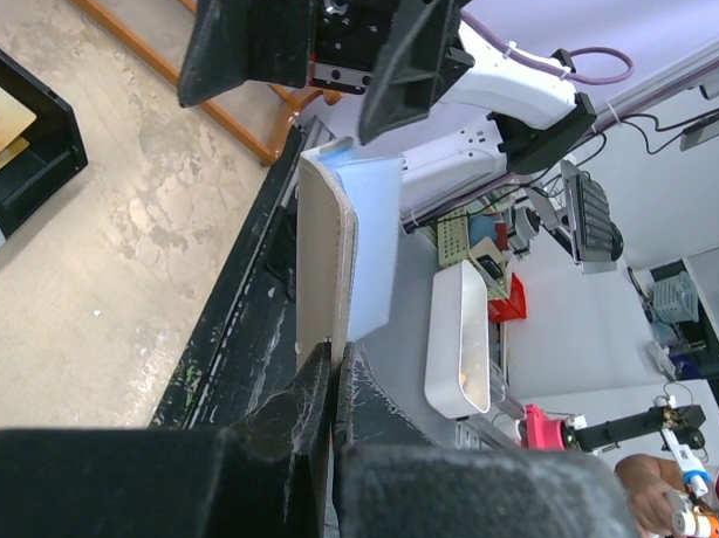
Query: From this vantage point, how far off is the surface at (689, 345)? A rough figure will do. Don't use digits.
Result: one hundred five inches
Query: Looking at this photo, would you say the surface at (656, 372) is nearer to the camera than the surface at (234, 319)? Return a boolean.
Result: false
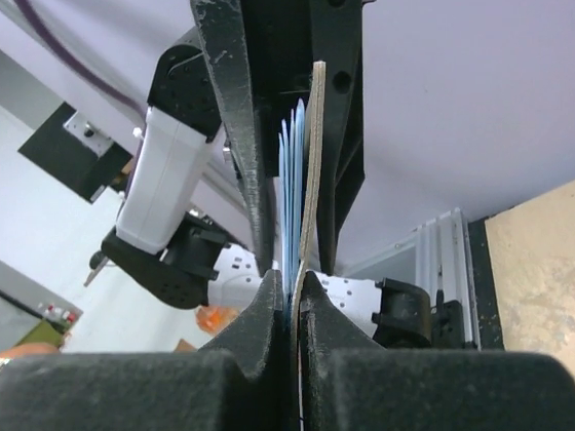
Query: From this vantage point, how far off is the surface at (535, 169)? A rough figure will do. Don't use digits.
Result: twenty-four inches
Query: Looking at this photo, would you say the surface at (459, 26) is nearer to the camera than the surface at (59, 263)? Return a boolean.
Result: true
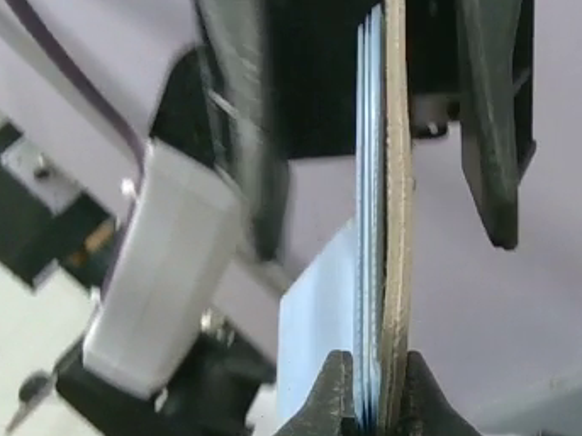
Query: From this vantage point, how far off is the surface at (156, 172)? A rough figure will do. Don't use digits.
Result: thirteen inches
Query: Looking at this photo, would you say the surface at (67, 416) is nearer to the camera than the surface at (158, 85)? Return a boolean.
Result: false
